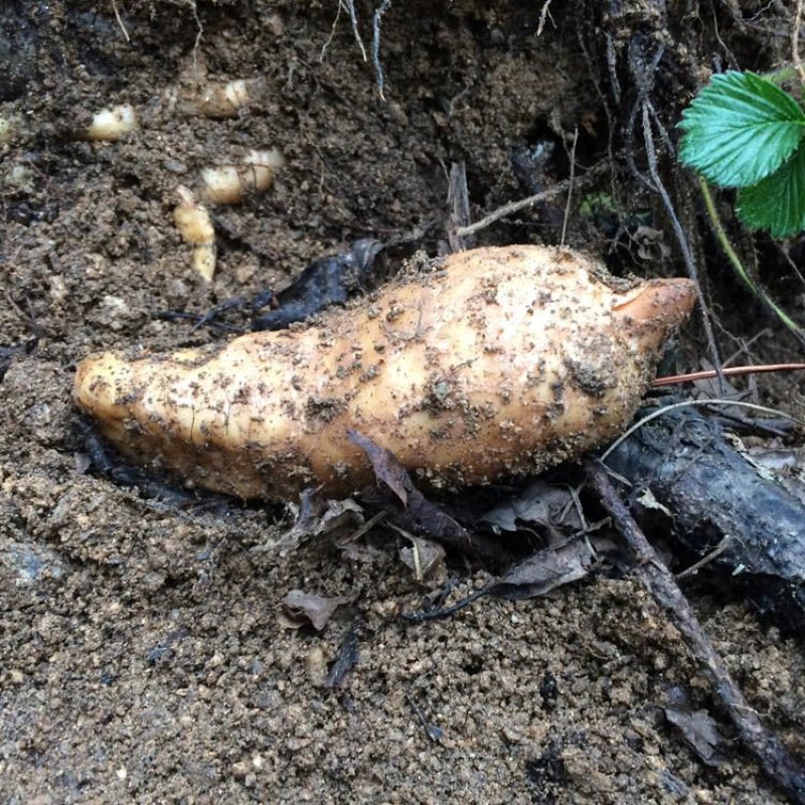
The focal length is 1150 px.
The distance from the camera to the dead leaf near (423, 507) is 26.4 cm.
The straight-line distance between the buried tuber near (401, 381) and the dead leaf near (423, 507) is 2.9 cm.
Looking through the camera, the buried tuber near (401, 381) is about 26.2 cm away.
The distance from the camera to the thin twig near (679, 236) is 28.4 cm.
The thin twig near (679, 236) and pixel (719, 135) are 2.7 cm apart.
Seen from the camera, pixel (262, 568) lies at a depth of 26.7 cm.
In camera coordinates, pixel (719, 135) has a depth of 27.0 cm.
